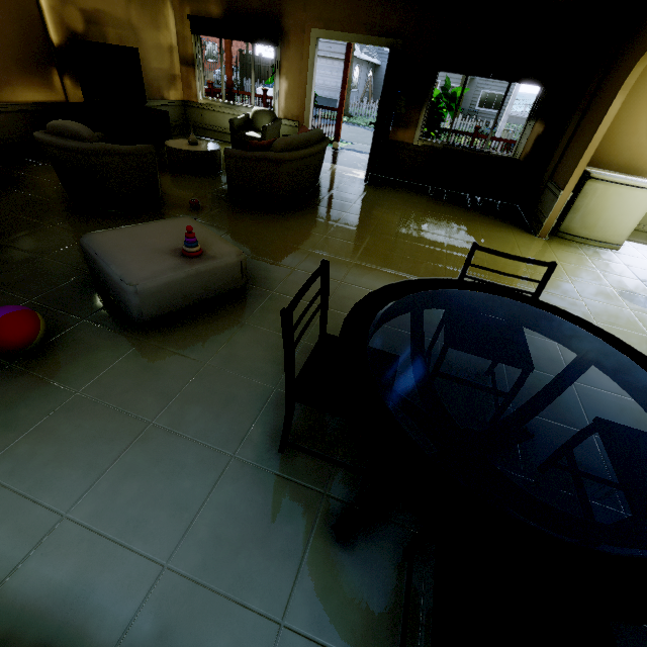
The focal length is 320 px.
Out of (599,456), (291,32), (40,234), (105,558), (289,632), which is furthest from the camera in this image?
(291,32)

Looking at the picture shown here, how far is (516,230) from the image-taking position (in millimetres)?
5211

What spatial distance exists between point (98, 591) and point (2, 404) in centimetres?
117

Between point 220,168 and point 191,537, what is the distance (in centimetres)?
584

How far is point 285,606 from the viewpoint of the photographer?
1.23 m

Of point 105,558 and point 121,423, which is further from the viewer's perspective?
point 121,423

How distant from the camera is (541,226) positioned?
5.05 m

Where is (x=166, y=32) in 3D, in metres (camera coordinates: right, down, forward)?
(-3.22, -5.95, 6.62)

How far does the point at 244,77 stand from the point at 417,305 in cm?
2959

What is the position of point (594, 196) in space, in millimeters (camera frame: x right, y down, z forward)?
(4005, -1872, 4773)

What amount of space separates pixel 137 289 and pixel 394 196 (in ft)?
16.4

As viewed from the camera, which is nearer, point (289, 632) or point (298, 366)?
point (289, 632)

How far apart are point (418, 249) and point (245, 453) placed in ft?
10.9

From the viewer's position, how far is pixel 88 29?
528 centimetres

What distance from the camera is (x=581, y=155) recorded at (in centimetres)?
445

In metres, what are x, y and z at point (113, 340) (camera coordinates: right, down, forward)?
(-1.43, 0.11, 2.20)

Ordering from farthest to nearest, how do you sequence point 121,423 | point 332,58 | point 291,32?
point 332,58 > point 291,32 > point 121,423

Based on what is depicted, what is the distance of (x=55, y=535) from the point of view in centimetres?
131

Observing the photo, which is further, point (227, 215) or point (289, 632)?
point (227, 215)

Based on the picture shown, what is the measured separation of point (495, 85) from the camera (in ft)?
89.3

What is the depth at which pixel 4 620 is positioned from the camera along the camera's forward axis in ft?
3.63

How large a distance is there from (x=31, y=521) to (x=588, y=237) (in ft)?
22.5

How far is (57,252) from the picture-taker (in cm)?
298
